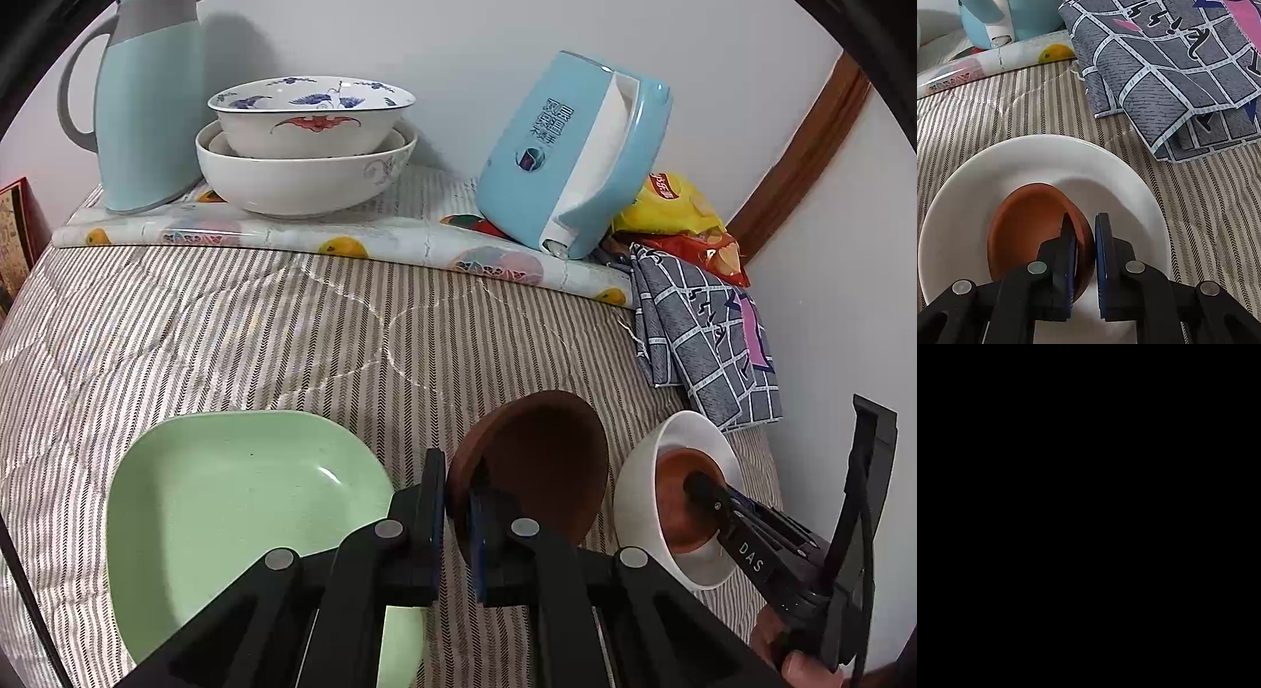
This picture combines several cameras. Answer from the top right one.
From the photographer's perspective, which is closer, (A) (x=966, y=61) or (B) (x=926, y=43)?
(A) (x=966, y=61)

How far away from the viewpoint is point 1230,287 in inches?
5.19

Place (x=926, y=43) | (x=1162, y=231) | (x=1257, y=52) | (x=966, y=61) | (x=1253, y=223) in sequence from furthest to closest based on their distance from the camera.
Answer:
(x=926, y=43) → (x=966, y=61) → (x=1257, y=52) → (x=1253, y=223) → (x=1162, y=231)

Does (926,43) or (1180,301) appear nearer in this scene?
(1180,301)

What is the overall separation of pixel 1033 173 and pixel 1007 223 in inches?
1.24

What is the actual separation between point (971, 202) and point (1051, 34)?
196 millimetres

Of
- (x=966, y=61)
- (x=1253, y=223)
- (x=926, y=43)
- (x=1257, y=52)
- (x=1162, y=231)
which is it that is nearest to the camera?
(x=1162, y=231)

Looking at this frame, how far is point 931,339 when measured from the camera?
0.046m

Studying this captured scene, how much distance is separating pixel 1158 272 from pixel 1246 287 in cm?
11.2

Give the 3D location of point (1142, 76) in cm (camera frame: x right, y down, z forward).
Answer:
(3.5, -6.1, 14.5)

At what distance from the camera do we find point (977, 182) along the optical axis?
0.407ft

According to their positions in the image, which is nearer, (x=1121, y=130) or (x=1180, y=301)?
(x=1180, y=301)

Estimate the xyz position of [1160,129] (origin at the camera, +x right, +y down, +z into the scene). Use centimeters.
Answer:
(4.2, -2.5, 13.7)

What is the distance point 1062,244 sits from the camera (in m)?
0.095

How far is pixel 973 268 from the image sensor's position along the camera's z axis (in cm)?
12.1

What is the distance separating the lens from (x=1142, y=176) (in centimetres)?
17.6

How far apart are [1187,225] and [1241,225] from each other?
0.148 feet

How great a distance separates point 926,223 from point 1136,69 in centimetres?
15.6

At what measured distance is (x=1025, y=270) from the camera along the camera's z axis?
0.255 feet

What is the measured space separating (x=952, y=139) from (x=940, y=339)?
20.4 centimetres

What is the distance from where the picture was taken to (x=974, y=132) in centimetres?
20.9

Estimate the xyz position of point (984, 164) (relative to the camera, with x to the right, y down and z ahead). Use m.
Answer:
(-0.057, -0.004, 0.123)

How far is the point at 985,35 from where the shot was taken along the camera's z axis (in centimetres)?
23.7
